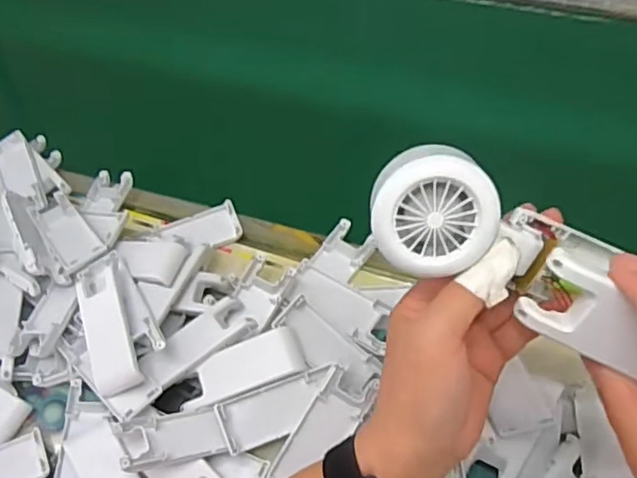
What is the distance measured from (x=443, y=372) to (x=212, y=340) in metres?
0.222

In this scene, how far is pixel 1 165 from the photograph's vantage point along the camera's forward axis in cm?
56.7

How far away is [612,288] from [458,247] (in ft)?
0.215

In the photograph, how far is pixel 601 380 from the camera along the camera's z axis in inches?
11.33

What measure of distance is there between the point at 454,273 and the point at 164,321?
0.876 feet

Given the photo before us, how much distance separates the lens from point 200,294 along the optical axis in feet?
1.601

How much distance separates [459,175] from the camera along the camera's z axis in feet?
0.922

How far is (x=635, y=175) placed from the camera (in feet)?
2.592

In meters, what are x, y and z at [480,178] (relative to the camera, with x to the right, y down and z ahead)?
(0.070, -0.024, 0.281)

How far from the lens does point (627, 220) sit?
2.651 ft

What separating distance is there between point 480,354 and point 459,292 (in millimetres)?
64

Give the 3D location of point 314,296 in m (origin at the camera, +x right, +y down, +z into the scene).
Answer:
(-0.006, 0.051, 0.490)

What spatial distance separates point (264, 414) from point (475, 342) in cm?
17.3

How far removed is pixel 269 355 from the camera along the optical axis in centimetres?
44.1

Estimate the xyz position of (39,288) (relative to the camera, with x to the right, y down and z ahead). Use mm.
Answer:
(-243, 44, 479)

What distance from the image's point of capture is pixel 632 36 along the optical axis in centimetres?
75.3

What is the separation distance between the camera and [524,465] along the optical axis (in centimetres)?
41.1
